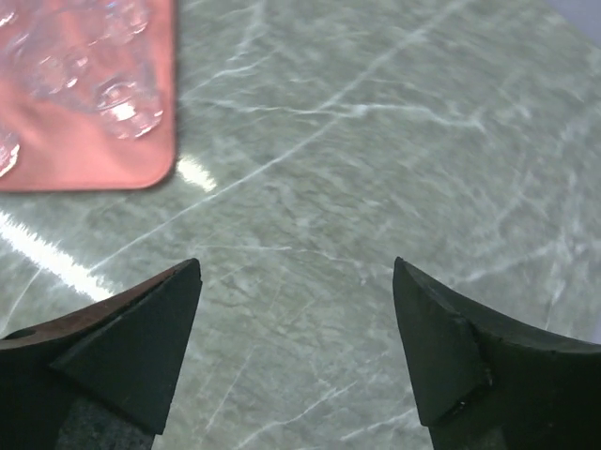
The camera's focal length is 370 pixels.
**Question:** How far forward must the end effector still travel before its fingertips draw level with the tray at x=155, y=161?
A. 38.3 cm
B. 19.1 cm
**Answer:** B

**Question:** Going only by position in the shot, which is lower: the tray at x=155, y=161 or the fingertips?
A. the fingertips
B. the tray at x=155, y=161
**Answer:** A

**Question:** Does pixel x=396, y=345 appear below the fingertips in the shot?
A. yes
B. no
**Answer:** A

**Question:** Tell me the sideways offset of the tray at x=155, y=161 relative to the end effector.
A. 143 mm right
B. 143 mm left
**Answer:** B

